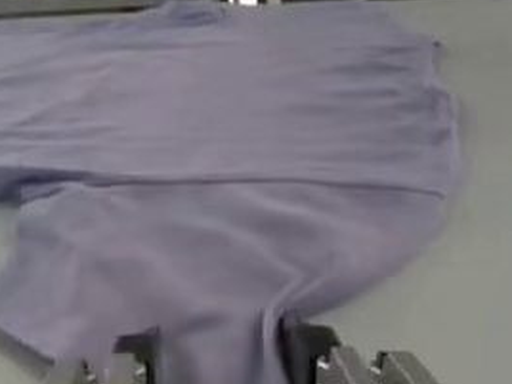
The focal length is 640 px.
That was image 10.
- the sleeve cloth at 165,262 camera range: 0.30 m
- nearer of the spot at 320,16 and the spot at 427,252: the spot at 427,252
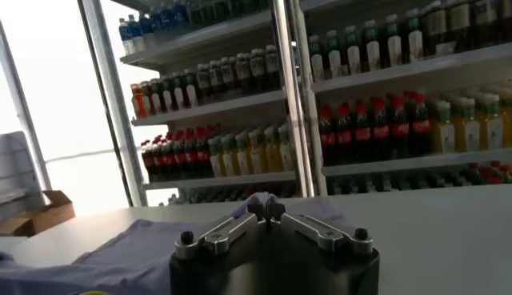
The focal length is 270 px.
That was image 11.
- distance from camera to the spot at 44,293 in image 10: 0.28 m
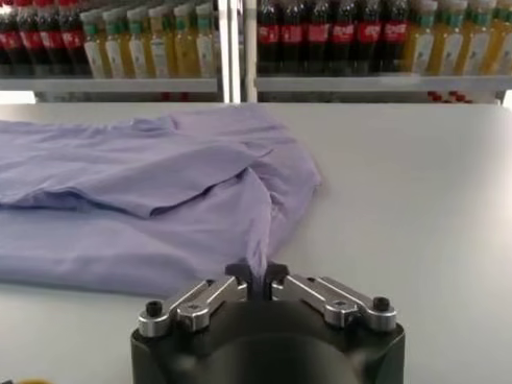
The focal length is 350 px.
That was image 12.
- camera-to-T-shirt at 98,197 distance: 0.31 m
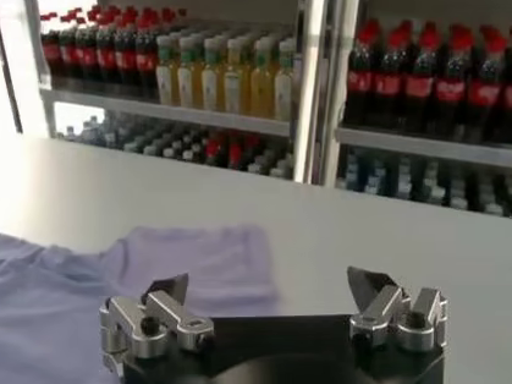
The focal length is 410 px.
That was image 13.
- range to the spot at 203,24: 1.30 m
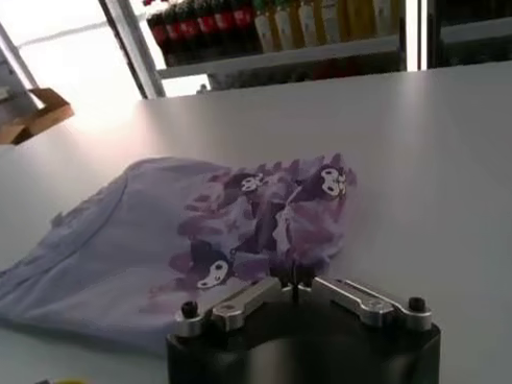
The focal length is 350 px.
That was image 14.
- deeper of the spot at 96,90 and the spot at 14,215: the spot at 96,90
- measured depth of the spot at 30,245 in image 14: 0.39 m
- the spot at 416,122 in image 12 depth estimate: 0.48 m
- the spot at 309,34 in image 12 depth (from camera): 0.99 m
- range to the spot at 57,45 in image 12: 1.07 m
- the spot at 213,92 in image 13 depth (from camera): 1.13 m
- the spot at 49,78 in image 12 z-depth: 1.11 m
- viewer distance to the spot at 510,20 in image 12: 0.92 m
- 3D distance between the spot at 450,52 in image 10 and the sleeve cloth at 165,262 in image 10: 0.34 m
